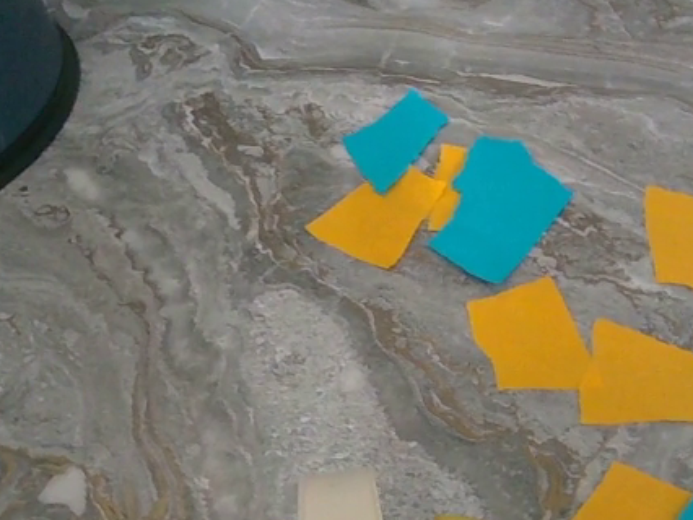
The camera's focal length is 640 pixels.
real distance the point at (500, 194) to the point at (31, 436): 252 millimetres.
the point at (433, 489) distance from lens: 246 millimetres.
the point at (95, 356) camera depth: 296 millimetres.
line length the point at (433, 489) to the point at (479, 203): 151 millimetres.
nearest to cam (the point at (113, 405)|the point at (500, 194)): The point at (113, 405).
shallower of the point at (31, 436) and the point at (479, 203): The point at (31, 436).
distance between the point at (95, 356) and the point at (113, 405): 29 millimetres.
